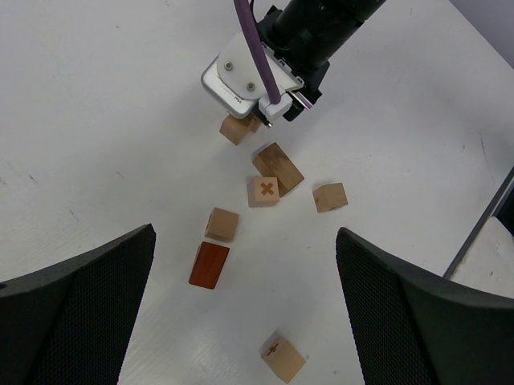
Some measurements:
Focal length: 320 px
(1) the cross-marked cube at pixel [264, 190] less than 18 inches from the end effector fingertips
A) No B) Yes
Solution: B) Yes
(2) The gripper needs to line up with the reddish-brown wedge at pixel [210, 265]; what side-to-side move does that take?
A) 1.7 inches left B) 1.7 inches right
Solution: A) 1.7 inches left
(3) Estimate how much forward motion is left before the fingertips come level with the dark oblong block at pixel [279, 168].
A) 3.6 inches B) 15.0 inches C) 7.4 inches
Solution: C) 7.4 inches
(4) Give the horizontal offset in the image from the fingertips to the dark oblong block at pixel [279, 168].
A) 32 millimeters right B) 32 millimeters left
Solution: A) 32 millimeters right
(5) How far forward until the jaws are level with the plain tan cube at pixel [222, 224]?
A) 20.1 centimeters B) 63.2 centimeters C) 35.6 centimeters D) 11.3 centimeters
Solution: D) 11.3 centimeters
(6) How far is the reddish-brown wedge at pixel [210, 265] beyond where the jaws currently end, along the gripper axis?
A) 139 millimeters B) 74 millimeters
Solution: B) 74 millimeters
